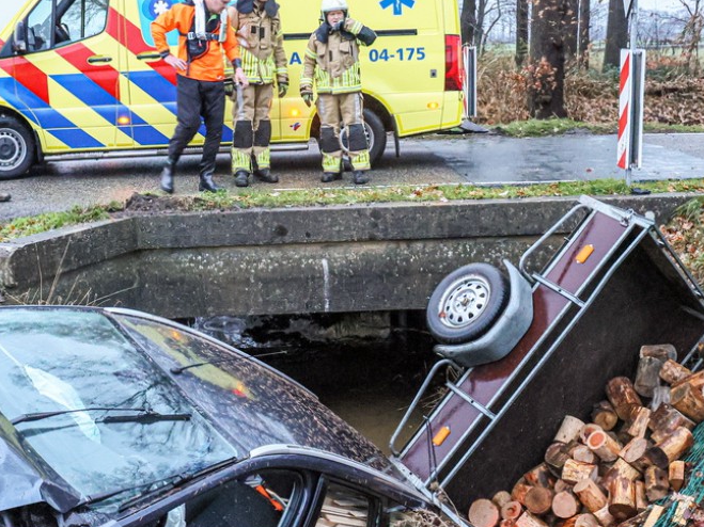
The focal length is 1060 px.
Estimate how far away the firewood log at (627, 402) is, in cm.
722.3
